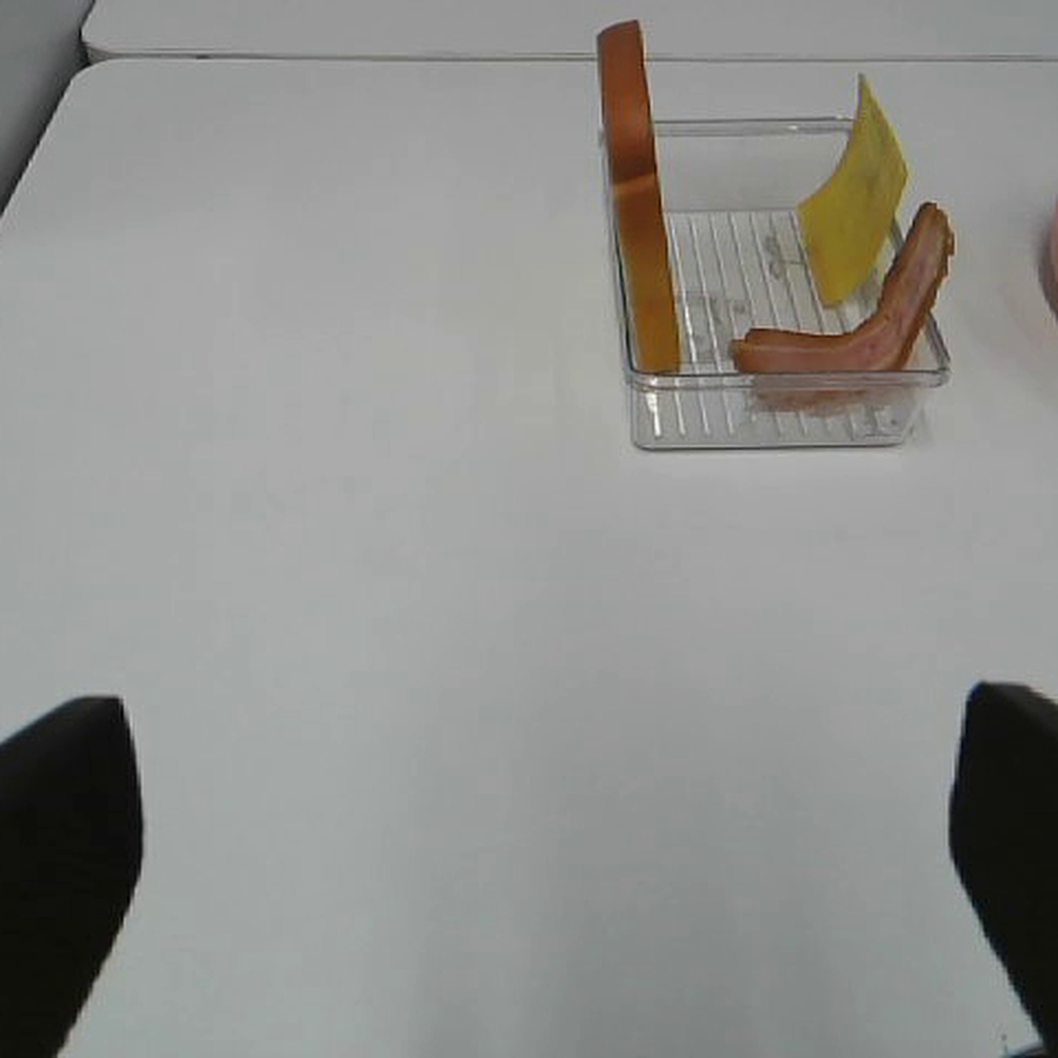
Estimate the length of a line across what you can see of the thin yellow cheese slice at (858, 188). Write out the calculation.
Actual size ≈ 8.3 cm
Edges: (815, 283), (888, 123)
Size in pixels = √((888 − 815)² + (283 − 123)²) = 176 px
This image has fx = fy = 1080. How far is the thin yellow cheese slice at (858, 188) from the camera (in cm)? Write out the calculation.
Distance = focal length × actual size / size in pixels = 1080 × 8.3 / 176 = 50.9 cm
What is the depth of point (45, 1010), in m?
0.100
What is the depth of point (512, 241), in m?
0.578
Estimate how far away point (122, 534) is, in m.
0.447
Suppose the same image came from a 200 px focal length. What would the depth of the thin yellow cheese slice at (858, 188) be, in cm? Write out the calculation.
Distance = focal length × actual size / size in pixels = 200 × 8.3 / 176 = 9.4 cm
